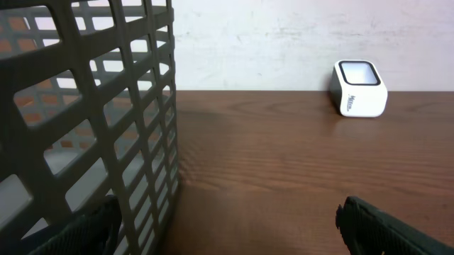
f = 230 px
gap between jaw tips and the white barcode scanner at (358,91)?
17.7 in.
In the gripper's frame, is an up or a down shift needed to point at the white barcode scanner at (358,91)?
Down.
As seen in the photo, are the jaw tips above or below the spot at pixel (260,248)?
Above.
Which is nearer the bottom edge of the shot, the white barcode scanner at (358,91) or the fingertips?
The fingertips.
